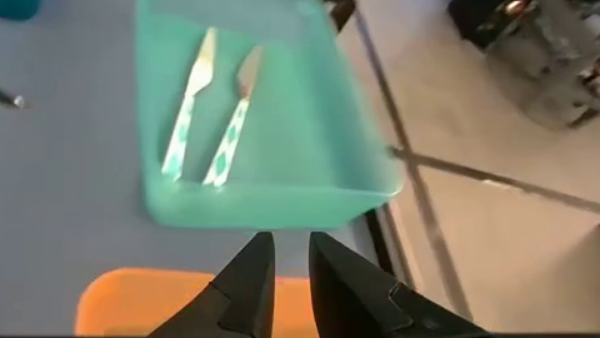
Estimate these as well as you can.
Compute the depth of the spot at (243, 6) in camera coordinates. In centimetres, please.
Roughly 42.1 centimetres.

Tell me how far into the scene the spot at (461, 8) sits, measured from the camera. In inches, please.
Roughly 133.2 inches.

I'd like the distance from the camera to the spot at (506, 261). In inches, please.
Roughly 74.3 inches.

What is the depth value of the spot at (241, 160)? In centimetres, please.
Roughly 34.0 centimetres.

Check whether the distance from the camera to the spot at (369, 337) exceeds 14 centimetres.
No.

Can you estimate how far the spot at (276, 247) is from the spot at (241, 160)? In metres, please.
Roughly 0.080 metres.

